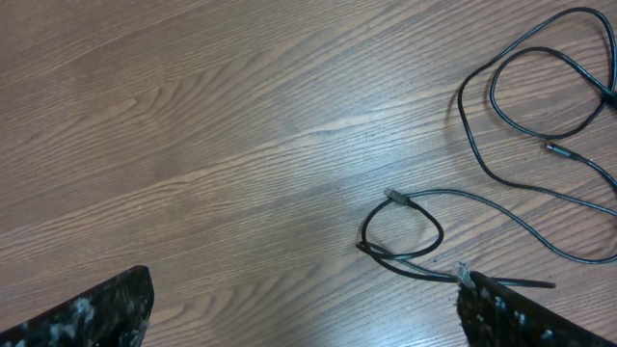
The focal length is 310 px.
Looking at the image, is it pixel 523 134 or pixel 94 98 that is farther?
pixel 94 98

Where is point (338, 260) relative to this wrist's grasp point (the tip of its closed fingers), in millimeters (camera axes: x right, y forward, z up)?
(37, 292, -73)

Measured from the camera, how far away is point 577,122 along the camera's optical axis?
0.368 meters

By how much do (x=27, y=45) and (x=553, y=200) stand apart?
0.732 metres

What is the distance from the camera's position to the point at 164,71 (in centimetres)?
42.4

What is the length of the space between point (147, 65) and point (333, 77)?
0.835 feet

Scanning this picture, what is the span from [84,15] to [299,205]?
40.9 centimetres

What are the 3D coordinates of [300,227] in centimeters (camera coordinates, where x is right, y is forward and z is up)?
(-1.2, 39.4, -6.7)

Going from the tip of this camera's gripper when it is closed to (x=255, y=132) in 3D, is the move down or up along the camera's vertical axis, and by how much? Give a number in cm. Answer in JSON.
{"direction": "up", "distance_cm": 8.8}

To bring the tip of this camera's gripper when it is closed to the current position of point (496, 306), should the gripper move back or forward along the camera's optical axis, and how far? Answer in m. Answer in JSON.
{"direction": "back", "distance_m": 0.017}

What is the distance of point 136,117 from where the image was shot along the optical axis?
425 mm

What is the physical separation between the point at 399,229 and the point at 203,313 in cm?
27.0

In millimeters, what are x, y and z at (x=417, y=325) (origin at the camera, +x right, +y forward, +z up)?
(130, 374, -181)

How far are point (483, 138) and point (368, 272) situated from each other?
214mm

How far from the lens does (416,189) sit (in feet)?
1.255

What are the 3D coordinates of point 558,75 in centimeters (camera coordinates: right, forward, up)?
(29.9, 37.3, 11.9)

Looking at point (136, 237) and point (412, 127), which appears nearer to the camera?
point (412, 127)

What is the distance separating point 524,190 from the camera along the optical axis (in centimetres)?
37.0

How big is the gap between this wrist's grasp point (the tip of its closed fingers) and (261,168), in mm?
316

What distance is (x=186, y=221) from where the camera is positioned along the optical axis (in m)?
0.409

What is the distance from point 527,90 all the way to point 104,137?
1.806ft

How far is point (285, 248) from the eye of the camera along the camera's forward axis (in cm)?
39.4

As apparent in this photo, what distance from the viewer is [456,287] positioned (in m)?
0.372

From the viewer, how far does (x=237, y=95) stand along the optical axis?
16.22 inches

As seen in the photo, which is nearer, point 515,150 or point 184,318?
point 515,150
